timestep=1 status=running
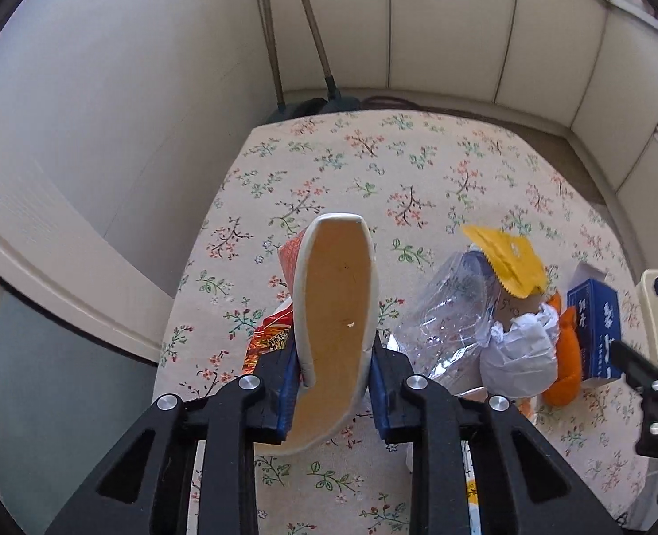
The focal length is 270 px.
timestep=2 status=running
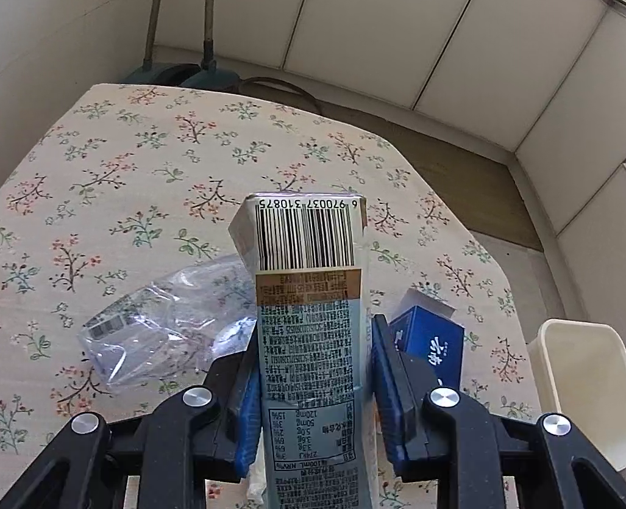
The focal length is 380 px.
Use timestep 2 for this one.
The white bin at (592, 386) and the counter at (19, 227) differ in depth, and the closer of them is the counter.
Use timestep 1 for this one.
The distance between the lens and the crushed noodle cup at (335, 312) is 0.10m.
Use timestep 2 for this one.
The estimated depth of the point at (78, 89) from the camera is 0.60m.
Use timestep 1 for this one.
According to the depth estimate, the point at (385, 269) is 0.26m from the camera.
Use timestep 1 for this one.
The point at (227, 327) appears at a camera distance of 0.24m.
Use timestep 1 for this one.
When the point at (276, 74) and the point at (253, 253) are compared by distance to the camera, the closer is the point at (253, 253).
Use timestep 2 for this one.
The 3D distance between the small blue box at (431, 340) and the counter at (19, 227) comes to 0.40m.
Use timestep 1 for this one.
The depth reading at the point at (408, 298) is 0.24m.
